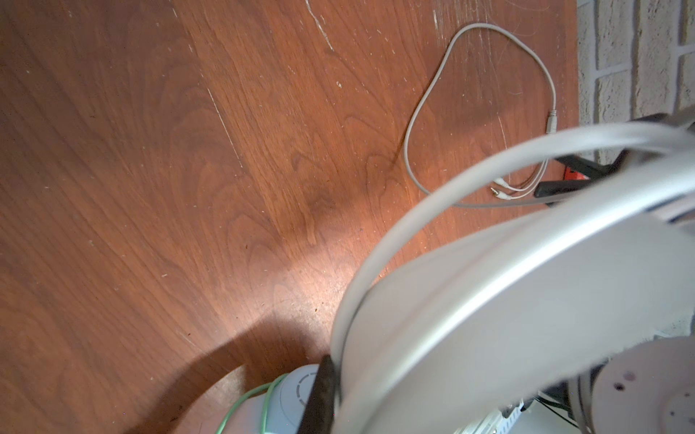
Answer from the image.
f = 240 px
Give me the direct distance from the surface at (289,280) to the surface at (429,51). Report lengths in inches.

~10.5 inches

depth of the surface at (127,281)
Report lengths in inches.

Maybe 6.3 inches.

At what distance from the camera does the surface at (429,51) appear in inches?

About 10.4 inches from the camera.

